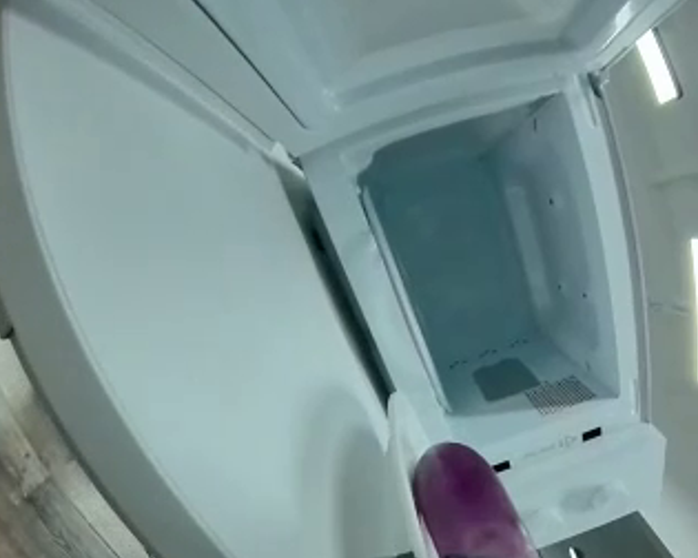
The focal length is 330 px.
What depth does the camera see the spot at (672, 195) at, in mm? 2491 millimeters.
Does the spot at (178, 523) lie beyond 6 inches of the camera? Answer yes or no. No.
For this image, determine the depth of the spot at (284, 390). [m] It's about 0.145 meters away.
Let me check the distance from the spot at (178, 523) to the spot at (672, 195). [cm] roughly 409.4 centimeters
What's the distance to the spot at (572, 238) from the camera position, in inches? Approximately 12.5 inches.
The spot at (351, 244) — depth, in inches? Looks like 10.3 inches.
